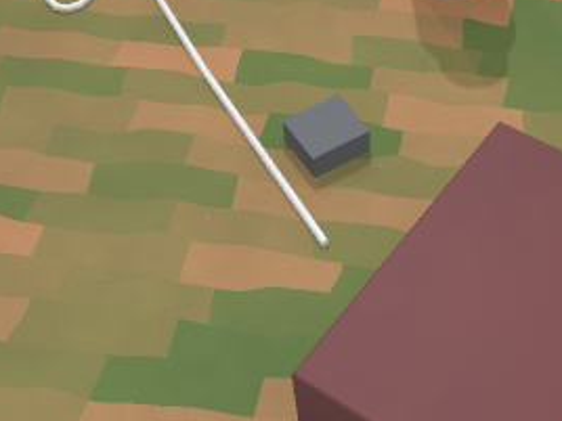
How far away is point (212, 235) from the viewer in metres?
0.471

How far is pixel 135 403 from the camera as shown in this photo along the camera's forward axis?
1.404 feet

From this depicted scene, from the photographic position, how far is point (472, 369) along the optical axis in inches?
14.98

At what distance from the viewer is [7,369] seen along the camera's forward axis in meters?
0.441

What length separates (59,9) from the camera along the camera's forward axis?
1.829 ft
